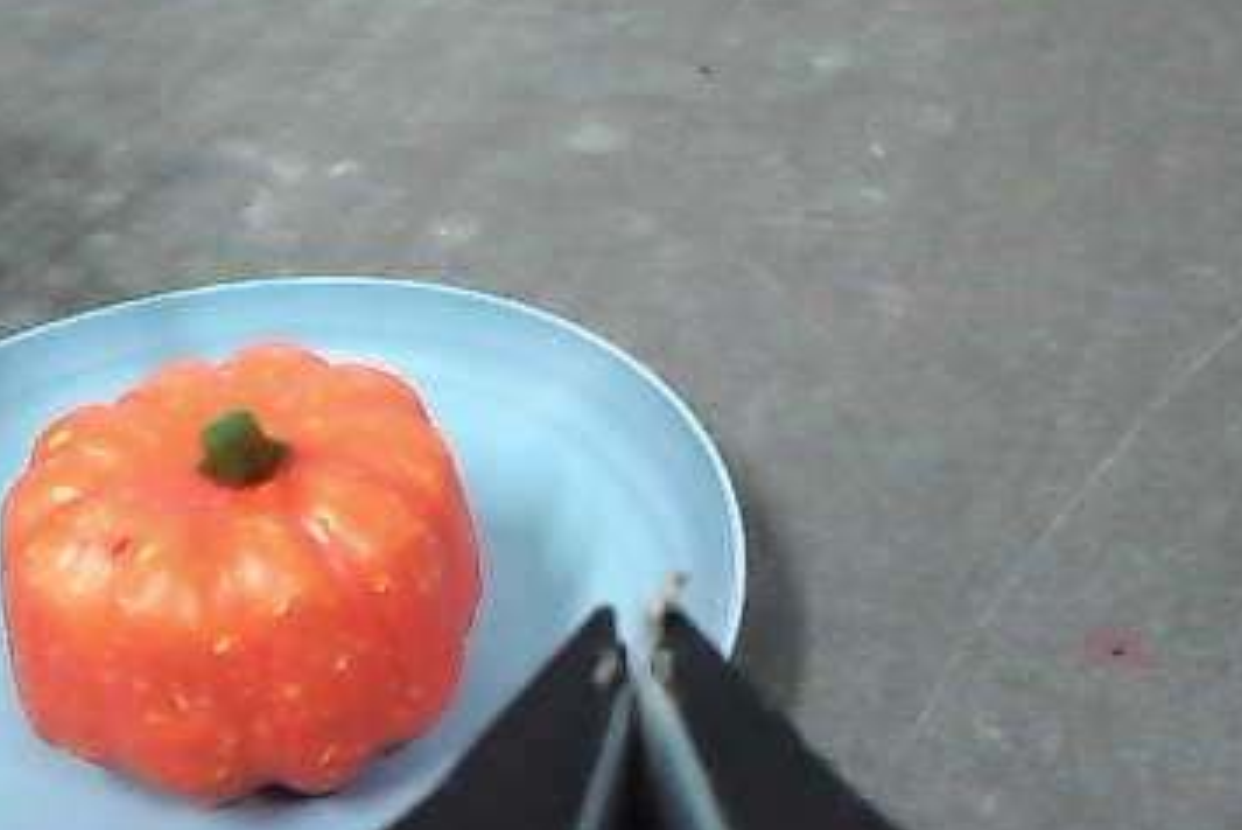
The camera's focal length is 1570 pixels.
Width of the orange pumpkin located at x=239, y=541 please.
I'd estimate 7.4 centimetres.
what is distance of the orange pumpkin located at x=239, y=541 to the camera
I'd say 24.2 centimetres.
